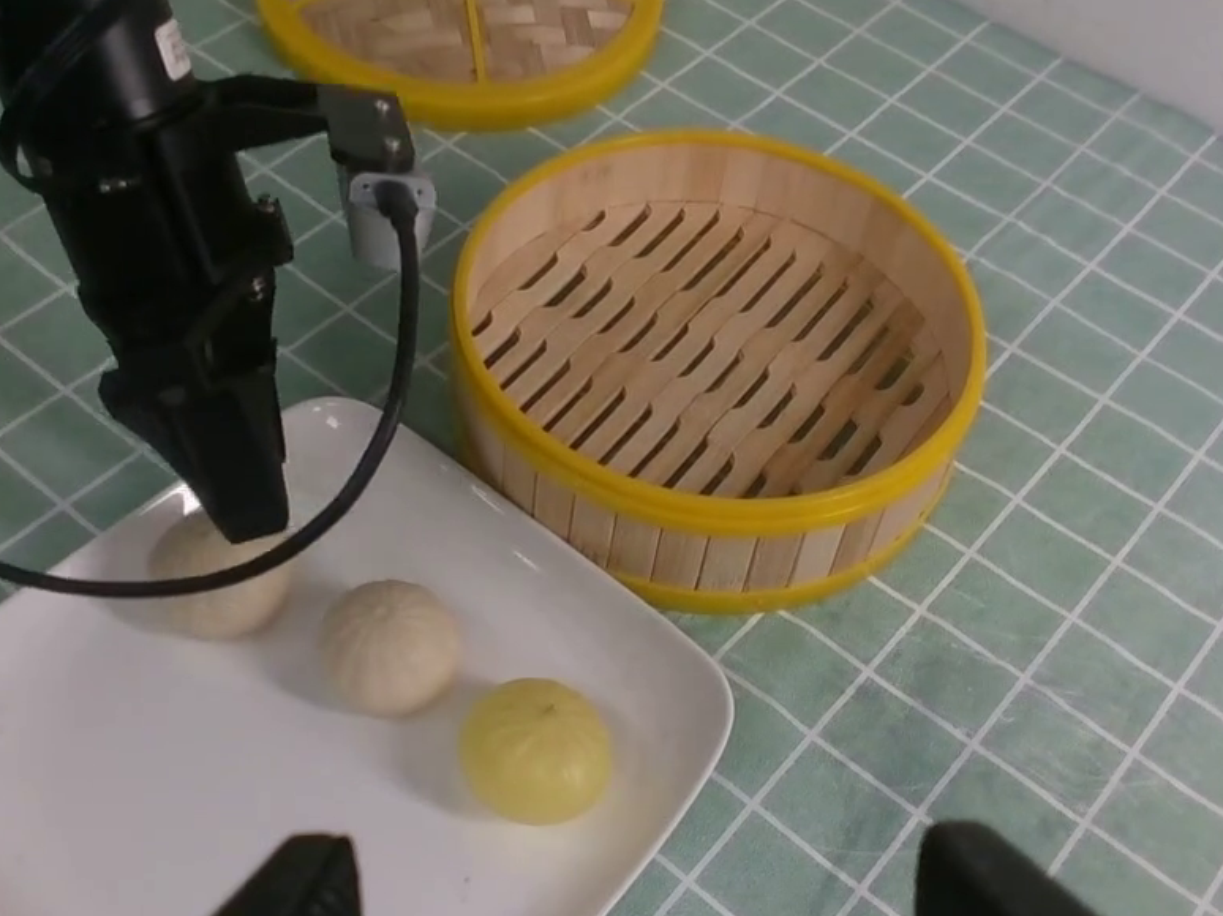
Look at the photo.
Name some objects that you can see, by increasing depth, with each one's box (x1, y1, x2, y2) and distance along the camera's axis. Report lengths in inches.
1. yellow bun: [460, 679, 615, 826]; 19.3 in
2. bamboo steamer basket: [452, 131, 986, 613]; 24.8 in

